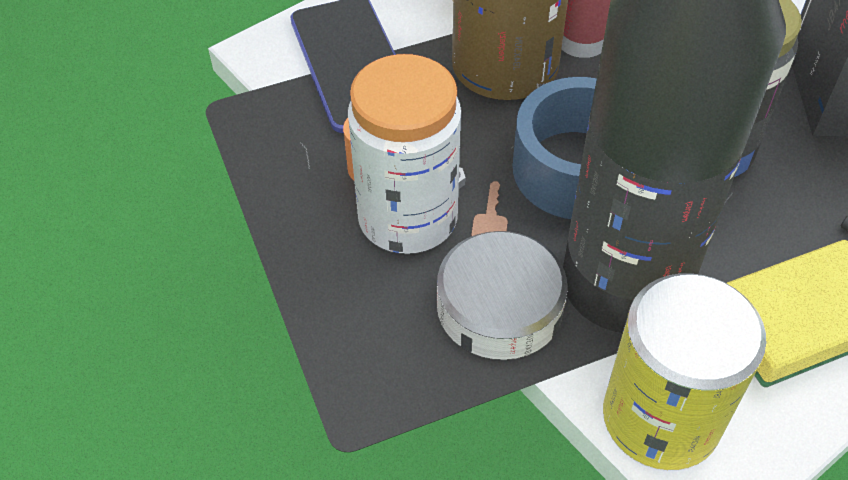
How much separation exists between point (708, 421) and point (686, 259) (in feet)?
0.337

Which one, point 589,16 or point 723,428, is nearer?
point 723,428

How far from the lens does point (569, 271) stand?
2.168 feet

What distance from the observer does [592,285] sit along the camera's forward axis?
63.8 cm

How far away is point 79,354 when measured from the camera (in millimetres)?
1387

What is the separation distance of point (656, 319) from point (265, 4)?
1439 mm

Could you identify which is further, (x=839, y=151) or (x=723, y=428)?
(x=839, y=151)

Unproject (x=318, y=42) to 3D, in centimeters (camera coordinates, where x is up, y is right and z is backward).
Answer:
(16.3, -8.7, -82.3)

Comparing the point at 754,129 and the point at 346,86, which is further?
the point at 346,86

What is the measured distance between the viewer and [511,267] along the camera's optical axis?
0.651m

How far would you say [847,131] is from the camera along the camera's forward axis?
76.0cm

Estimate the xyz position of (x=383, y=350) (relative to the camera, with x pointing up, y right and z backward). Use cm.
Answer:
(-7.3, -2.7, -65.5)

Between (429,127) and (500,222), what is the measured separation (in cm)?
13.4

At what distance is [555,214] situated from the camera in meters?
0.720

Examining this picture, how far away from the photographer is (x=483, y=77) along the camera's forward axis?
2.531 feet

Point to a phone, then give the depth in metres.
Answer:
[339,49], 0.817 metres

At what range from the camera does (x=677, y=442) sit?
56.8cm

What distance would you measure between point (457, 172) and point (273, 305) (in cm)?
81.6

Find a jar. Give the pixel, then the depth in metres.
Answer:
(405, 152), 0.611 metres
